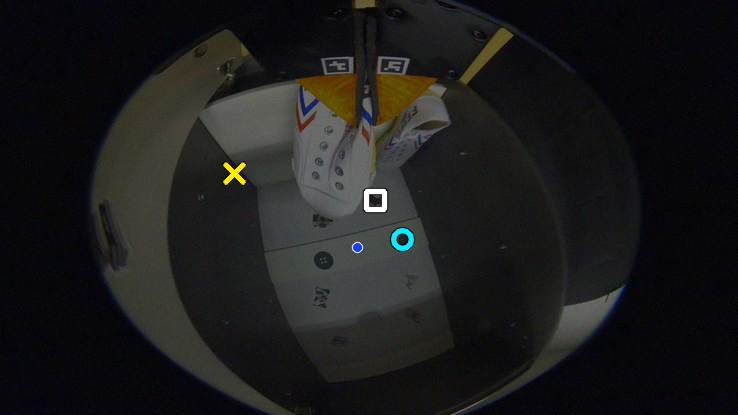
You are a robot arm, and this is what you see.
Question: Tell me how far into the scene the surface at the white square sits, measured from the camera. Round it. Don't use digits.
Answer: forty-four centimetres

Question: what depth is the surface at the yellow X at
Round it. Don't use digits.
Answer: twenty-eight centimetres

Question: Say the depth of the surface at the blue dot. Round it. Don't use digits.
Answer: thirty-nine centimetres

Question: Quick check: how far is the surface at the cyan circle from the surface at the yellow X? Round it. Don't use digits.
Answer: thirty-eight centimetres

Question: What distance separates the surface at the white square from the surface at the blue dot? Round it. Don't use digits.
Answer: thirteen centimetres

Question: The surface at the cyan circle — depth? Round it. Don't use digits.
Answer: forty-one centimetres

